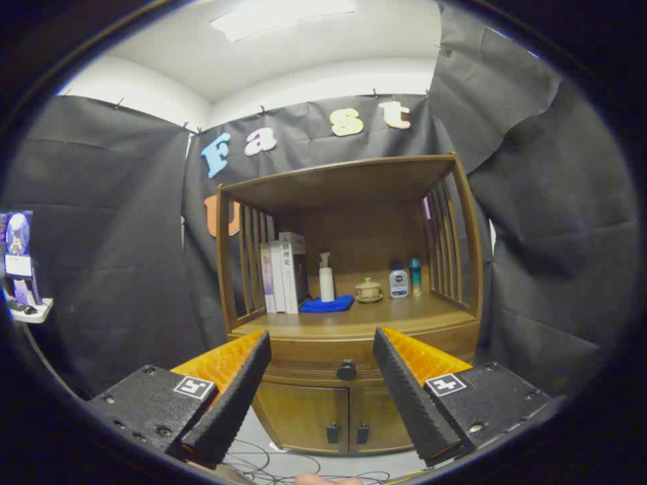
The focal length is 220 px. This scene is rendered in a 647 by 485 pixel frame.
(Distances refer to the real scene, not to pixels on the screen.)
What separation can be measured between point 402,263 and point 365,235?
0.17 metres

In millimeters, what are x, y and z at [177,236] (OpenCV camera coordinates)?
(-862, -42, 1073)

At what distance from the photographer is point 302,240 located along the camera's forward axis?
0.74m

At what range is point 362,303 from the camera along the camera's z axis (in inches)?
25.98

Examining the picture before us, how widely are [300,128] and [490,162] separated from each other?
3.536 feet

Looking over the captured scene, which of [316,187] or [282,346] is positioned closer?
[282,346]

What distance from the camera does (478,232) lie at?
13.28 inches

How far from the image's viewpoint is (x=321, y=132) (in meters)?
1.13

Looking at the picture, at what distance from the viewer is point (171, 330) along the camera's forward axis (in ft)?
2.96

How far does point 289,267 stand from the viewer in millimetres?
616

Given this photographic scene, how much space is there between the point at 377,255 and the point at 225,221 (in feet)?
1.61

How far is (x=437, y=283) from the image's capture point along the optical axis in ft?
1.96

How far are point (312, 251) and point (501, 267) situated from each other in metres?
0.88

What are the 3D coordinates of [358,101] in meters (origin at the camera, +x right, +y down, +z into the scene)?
(0.228, -1.060, 1.110)

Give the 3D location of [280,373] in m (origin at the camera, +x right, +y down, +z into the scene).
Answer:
(-0.094, 0.327, 0.382)

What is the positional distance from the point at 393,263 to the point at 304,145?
0.91 meters

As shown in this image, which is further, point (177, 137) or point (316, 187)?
point (177, 137)

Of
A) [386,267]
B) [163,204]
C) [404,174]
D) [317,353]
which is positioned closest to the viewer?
[317,353]

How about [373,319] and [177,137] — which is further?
[177,137]

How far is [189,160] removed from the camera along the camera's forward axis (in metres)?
1.17

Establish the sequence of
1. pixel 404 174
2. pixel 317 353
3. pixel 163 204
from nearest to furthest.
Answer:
1. pixel 317 353
2. pixel 404 174
3. pixel 163 204

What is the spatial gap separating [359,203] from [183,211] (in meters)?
1.10

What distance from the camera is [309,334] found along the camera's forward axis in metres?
0.42
